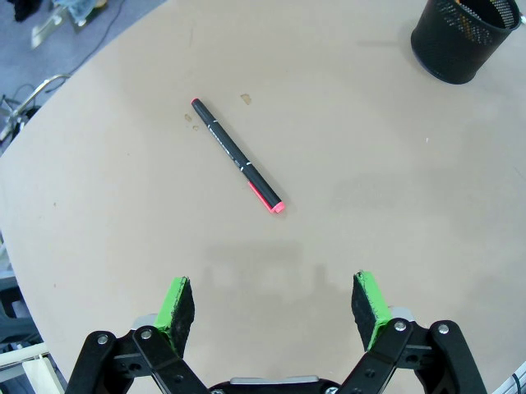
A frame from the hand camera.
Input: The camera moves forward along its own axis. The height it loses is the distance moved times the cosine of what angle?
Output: 11 degrees.
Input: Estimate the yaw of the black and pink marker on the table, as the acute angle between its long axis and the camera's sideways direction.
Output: 52 degrees.
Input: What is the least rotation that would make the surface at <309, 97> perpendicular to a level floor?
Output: 90 degrees.
